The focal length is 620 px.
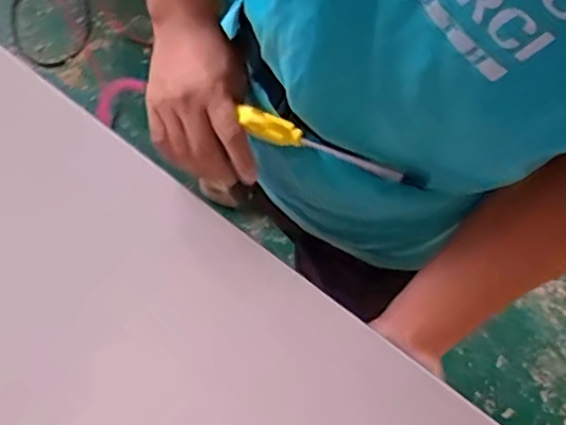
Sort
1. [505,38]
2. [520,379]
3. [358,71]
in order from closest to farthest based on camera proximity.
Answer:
[505,38], [358,71], [520,379]

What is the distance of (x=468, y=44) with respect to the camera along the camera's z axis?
303 mm

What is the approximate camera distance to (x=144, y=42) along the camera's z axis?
159.5cm

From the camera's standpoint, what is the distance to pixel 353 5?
0.343m

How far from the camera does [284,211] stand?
679mm

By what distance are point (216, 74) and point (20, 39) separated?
49.74 inches

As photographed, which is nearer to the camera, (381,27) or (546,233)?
(381,27)

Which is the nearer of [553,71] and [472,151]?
[553,71]

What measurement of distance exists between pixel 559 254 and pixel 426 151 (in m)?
0.131

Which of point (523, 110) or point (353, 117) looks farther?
point (353, 117)

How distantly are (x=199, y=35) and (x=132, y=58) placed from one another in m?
1.162

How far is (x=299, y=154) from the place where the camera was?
519 mm

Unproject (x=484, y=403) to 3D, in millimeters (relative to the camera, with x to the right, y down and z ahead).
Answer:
(457, 433, 1457)

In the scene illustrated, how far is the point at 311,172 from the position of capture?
20.32 inches

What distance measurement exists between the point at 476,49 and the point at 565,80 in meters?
0.042

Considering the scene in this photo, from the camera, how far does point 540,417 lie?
1.443 metres

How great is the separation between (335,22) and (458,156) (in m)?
0.122

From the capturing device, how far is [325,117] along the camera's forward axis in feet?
1.474

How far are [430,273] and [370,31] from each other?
0.270 meters

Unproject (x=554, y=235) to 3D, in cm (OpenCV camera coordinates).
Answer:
(19.9, 1.7, 47.1)

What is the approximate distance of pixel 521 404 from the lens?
1450 millimetres

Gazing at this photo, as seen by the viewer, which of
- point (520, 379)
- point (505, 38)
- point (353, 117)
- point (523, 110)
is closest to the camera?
point (505, 38)

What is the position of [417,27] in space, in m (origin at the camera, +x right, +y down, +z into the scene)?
(0.068, -0.094, 0.321)
